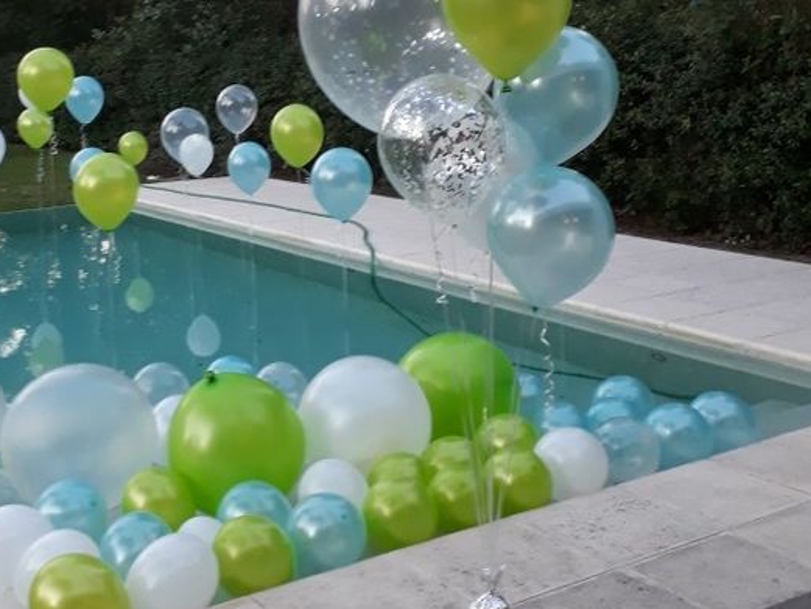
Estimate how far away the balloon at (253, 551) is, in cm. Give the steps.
Edge pixels: (215, 556), (293, 556)
True span ≈ 22.7 cm
Apparent span = 293 − 215 = 78 px
Focal length ≈ 1150 px
Distance from the camera = focal length × true span / apparent span = 1150 × 22.7 / 78 = 334.7 cm
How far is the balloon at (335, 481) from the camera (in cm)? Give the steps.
Edge pixels: (299, 478), (367, 487)
True span ≈ 23.2 cm
Apparent span = √((367 − 299)² + (487 − 478)²) = 69 px
Distance from the camera = focal length × true span / apparent span = 1150 × 23.2 / 69 = 386.7 cm
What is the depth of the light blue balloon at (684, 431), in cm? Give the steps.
Edge pixels: (669, 402), (689, 463)
True span ≈ 24.4 cm
Apparent span = √((689 − 669)² + (463 − 402)²) = 64 px
Distance from the camera = focal length × true span / apparent span = 1150 × 24.4 / 64 = 438.4 cm
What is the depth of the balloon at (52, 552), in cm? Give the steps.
Edge pixels: (14, 594), (94, 541)
True span ≈ 28.1 cm
Apparent span = √((94 − 14)² + (594 − 541)²) = 96 px
Distance from the camera = focal length × true span / apparent span = 1150 × 28.1 / 96 = 336.6 cm
